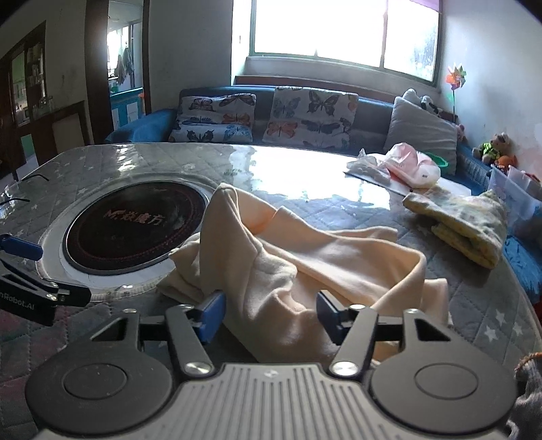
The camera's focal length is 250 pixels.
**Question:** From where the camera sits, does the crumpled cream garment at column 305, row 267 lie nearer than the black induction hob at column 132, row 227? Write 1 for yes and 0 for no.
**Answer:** 1

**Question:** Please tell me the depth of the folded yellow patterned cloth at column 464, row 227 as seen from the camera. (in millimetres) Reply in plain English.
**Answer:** Looking through the camera, the folded yellow patterned cloth at column 464, row 227 is about 278mm away.

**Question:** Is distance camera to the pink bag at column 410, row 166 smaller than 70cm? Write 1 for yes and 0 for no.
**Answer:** 1

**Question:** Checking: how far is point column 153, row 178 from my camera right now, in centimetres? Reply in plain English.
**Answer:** Measured from the camera, point column 153, row 178 is 43.0cm away.

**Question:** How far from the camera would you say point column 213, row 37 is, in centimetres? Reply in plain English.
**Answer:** The distance between the lens and point column 213, row 37 is 151.4cm.

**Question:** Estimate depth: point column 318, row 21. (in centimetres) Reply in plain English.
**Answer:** Point column 318, row 21 appears at a camera distance of 187.2cm.

